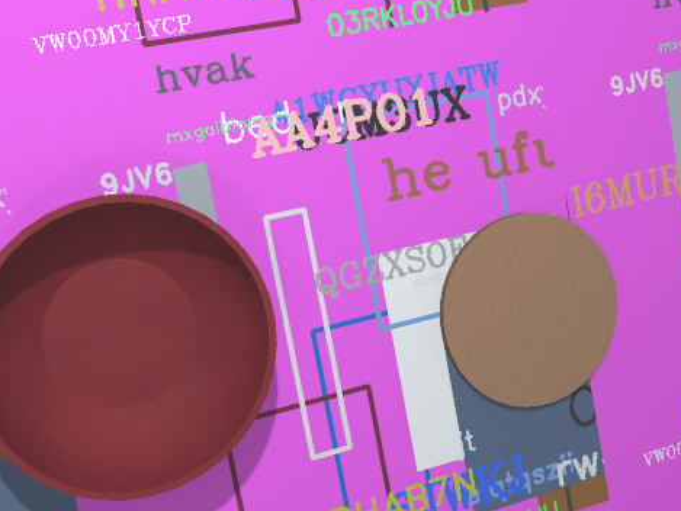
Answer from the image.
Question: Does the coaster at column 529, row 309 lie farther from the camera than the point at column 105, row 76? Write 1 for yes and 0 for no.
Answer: 1

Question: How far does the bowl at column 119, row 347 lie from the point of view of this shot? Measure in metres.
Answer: Approximately 0.347 metres.

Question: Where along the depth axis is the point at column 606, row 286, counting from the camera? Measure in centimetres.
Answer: Approximately 41.5 centimetres.

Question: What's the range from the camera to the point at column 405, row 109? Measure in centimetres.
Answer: Approximately 38.3 centimetres.

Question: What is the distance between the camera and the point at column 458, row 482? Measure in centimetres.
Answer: Approximately 40.3 centimetres.

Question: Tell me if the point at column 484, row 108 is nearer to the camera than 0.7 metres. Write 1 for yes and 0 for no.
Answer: 1

